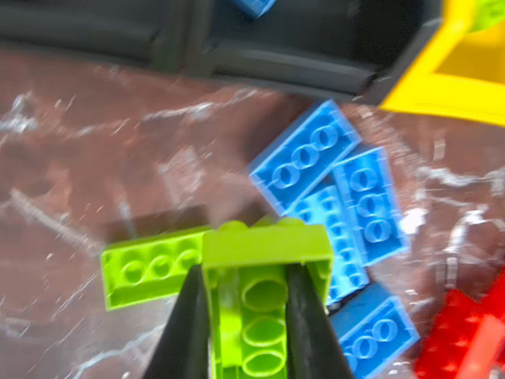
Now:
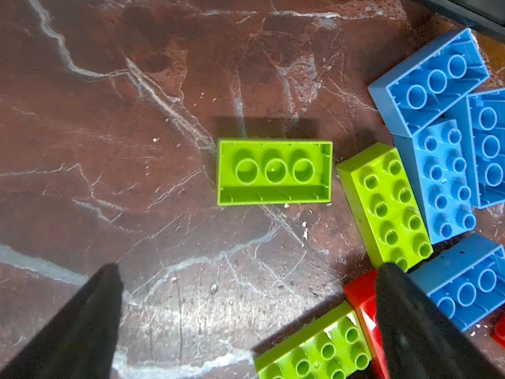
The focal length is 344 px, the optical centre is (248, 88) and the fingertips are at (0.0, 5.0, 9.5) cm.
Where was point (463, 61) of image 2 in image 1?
[333, 129]
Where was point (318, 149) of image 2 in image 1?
[201, 238]
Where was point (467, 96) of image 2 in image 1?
[338, 164]
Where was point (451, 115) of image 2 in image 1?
[330, 181]
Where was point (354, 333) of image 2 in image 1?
out of view
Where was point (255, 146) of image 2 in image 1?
[138, 248]
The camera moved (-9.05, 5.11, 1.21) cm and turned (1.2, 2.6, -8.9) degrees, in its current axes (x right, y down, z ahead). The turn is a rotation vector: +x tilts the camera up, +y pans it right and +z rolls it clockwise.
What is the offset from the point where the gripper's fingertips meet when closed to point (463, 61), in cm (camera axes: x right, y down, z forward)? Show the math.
In image 1: (333, 129)
Lens distortion: small
Corrected for the turn = (333, 129) rotated by (-1.2, -2.6, 8.9) degrees = (309, 147)
Disparity in x = 309 − 463 = -154 px
Pixels from centre = 309 − 248 = 61 px
Depth = (focal length × move right − pixels from centre × move ahead) ÷ disparity = (344 × (-9.05) − 61 × 1.21) ÷ (-154) = (-3113.2 − 73.81) ÷ (-154) = -3187.01 ÷ (-154) = 20.7 cm
Right of the camera = (x − centre x) × depth ÷ focal length = (463 − 248) × 20.7 ÷ 344 = 12.9 cm
Down from the camera = (y − centre y) × depth ÷ focal length = (61 − 88) × 20.7 ÷ 344 = -1.6 cm
Offset = (right, down, depth) − fingertips = (12.9, -1.6, 20.7) − (0.0, 5.0, 9.5) = (12.9, -6.6, 11.2) cm
Is that point where the fingertips would close? no
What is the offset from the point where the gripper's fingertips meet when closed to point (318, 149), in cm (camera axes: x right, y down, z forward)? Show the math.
In image 1: (201, 238)
Lens distortion: small
Corrected for the turn = (201, 238) rotated by (-1.2, -2.6, 8.9) degrees = (161, 237)
Disparity in x = 161 − 318 = -157 px
Pixels from centre = 161 − 248 = -87 px
Depth = (focal length × move right − pixels from centre × move ahead) ÷ disparity = (344 × (-9.05) − (-87) × 1.21) ÷ (-157) = (-3113.2 − (-105.27)) ÷ (-157) = -3007.93 ÷ (-157) = 19.2 cm
Right of the camera ≈ 3.9 cm
Down from the camera ≈ 3.2 cm
Offset = (right, down, depth) − fingertips = (3.9, 3.2, 19.2) − (0.0, 5.0, 9.5) = (3.9, -1.8, 9.7) cm
Is that point where the fingertips would close? no
